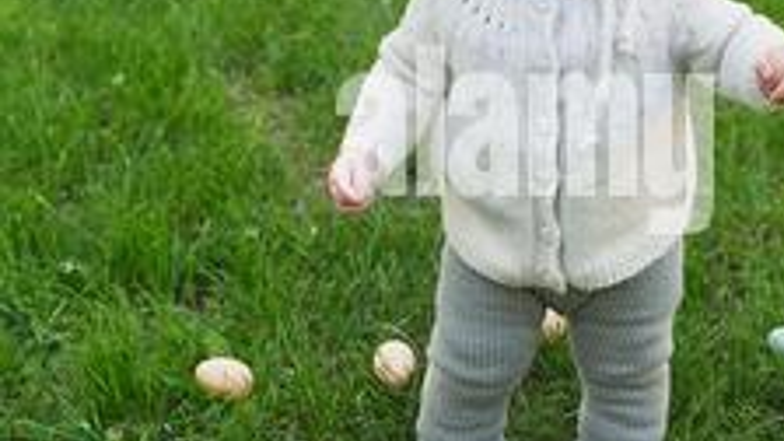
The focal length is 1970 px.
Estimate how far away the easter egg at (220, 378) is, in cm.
296.3
